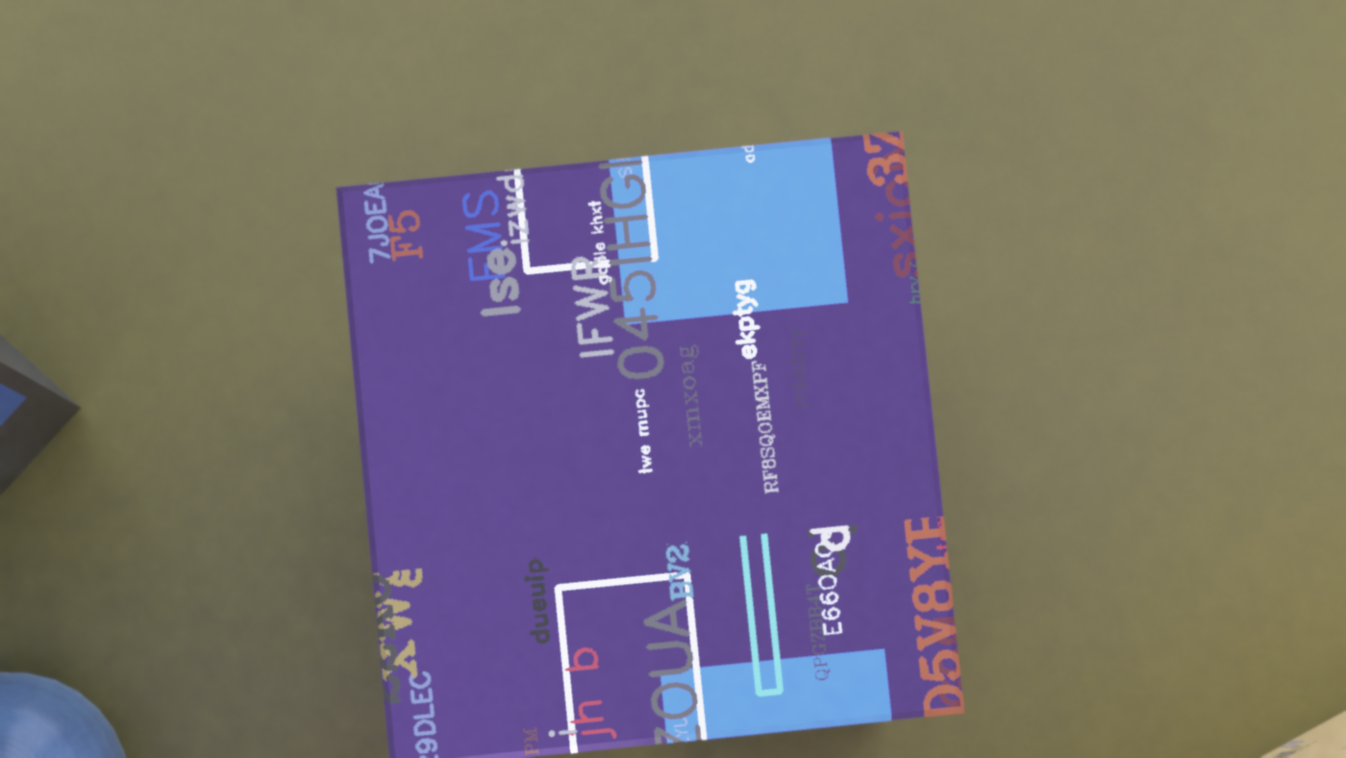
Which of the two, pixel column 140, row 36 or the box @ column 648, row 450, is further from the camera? pixel column 140, row 36
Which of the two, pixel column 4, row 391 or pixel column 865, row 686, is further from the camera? pixel column 4, row 391
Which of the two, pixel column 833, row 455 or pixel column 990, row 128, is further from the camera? pixel column 990, row 128
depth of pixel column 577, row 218 roughly 481 mm
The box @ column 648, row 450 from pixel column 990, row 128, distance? roughly 202 mm
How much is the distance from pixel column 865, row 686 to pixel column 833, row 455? roughly 28 mm
